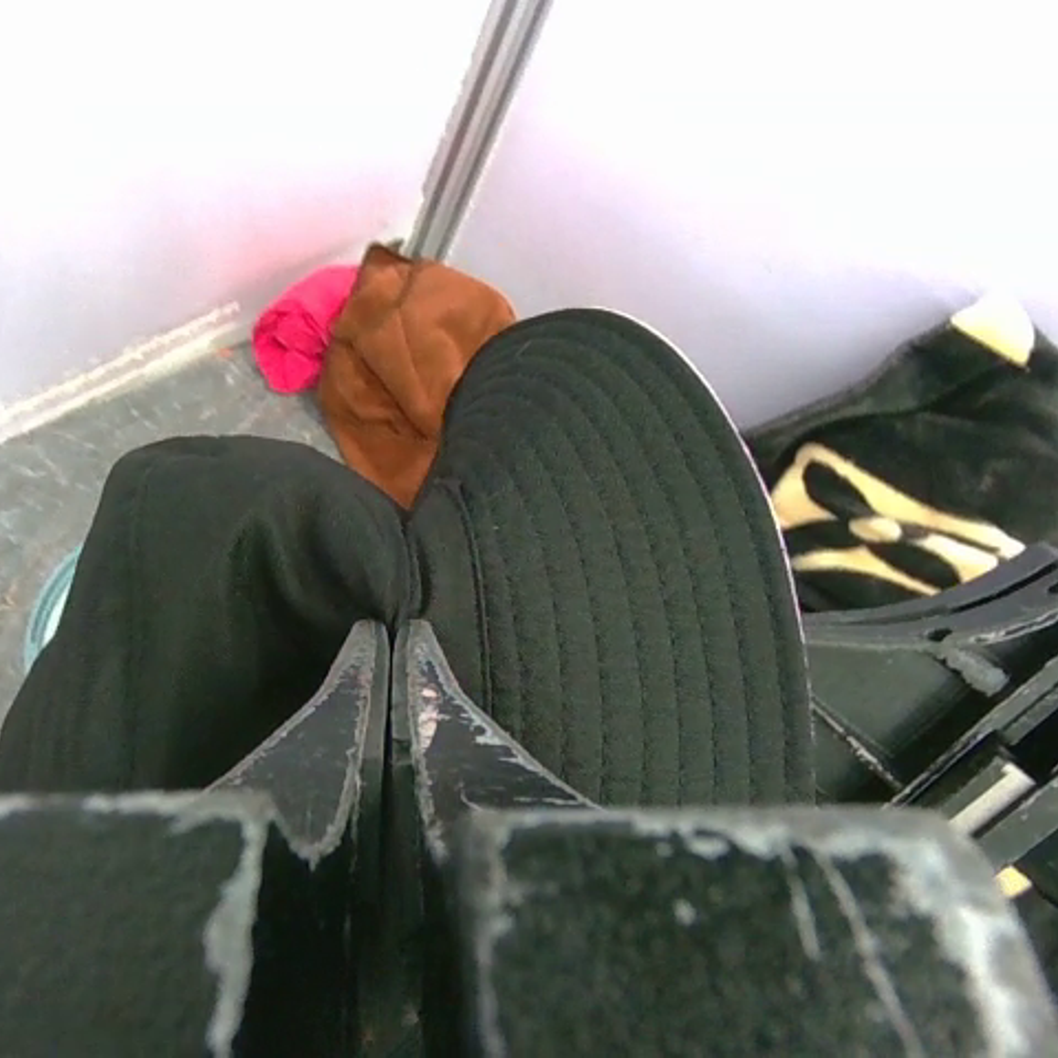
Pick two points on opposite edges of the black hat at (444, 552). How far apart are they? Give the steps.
Physical span ≈ 12.8 cm
Opposite edges: (85, 545), (784, 560)
Span in pixels = sqrt((784 - 85)^2 + (560 - 545)^2) = 699 px
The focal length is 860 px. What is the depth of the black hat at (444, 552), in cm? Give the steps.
Distance = focal length * physical span / span in pixels = 860 * 12.8 / 699 = 15.7 cm
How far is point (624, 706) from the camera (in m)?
0.15
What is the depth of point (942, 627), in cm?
24.3
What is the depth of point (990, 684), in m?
0.23
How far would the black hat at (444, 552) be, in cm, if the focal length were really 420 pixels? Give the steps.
Distance = focal length * physical span / span in pixels = 420 * 12.8 / 699 = 7.7 cm
